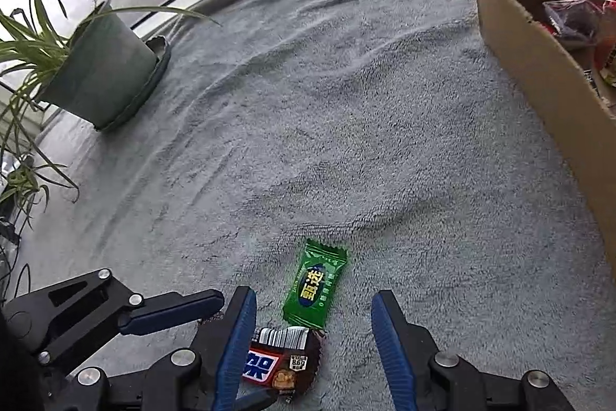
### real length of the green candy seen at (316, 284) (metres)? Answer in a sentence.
Along its longest axis, the green candy seen at (316, 284) measures 0.04 metres.

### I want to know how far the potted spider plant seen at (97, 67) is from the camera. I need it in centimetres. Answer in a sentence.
Measured from the camera, the potted spider plant seen at (97, 67) is 27 centimetres away.

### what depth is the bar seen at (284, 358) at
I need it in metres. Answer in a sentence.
The bar seen at (284, 358) has a depth from the camera of 0.15 metres.

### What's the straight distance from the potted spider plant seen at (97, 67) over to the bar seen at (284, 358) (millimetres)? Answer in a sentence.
The distance separating the potted spider plant seen at (97, 67) and the bar seen at (284, 358) is roughly 338 millimetres.

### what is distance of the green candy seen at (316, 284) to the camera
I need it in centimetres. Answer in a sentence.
The camera sees the green candy seen at (316, 284) at a depth of 16 centimetres.

